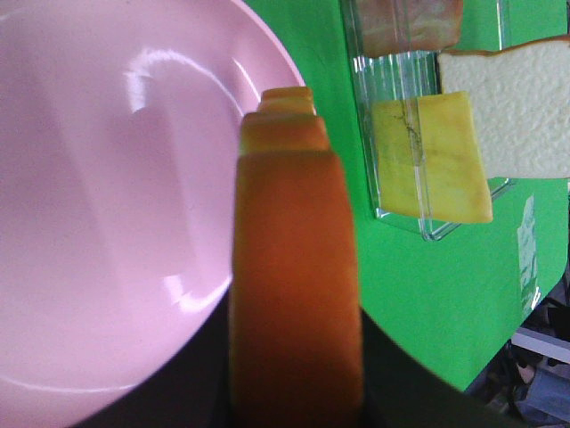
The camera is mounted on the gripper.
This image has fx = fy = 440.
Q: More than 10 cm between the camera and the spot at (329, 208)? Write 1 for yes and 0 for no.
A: 0
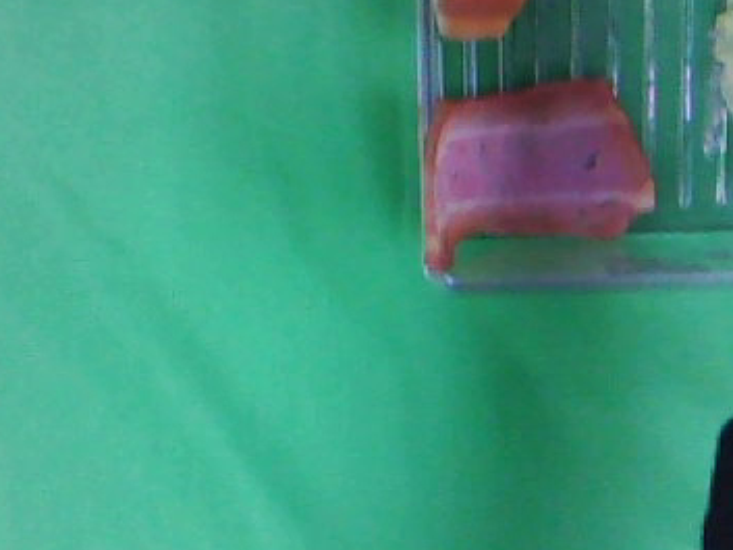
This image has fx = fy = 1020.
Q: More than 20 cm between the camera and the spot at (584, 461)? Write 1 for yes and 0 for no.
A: 1
